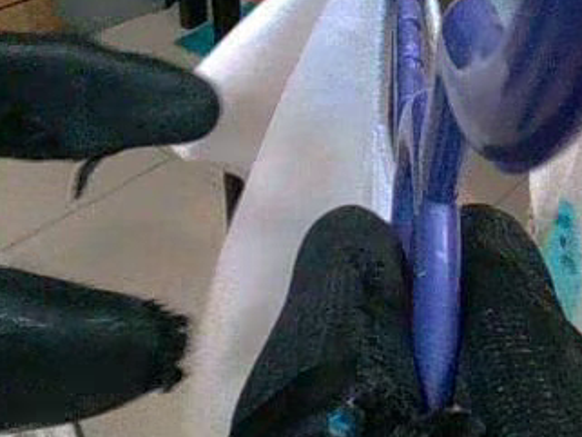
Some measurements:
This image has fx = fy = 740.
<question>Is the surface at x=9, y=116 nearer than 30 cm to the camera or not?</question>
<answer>Yes</answer>
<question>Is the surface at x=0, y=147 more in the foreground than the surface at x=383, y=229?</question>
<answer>No</answer>
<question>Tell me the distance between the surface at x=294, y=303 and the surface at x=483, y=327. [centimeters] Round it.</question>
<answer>2 cm</answer>
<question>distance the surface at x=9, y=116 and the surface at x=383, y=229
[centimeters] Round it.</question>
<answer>12 cm</answer>
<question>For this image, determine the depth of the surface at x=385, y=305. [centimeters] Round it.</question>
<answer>7 cm</answer>
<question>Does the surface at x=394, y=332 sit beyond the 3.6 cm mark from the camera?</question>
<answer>Yes</answer>
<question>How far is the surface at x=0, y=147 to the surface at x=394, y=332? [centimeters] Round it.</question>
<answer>13 cm</answer>
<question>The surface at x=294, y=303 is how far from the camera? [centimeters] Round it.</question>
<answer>7 cm</answer>
